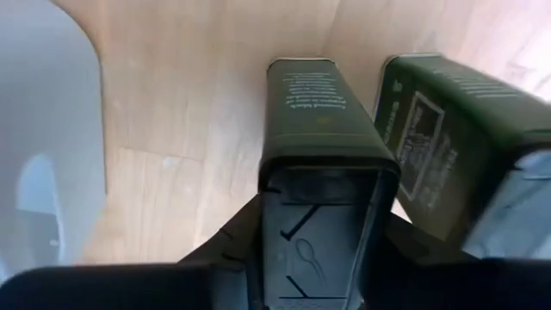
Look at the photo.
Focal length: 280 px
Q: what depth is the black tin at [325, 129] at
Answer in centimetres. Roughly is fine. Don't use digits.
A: seven centimetres
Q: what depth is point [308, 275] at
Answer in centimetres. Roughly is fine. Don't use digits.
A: eight centimetres
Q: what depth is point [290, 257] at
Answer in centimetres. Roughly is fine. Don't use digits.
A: eight centimetres
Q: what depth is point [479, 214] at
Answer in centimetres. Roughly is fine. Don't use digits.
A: eight centimetres
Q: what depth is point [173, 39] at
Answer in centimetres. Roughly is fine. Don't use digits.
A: twelve centimetres
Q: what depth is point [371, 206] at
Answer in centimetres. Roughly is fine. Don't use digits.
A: seven centimetres
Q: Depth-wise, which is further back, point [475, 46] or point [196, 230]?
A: point [196, 230]
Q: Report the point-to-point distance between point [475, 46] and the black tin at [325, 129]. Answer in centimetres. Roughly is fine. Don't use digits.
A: eleven centimetres
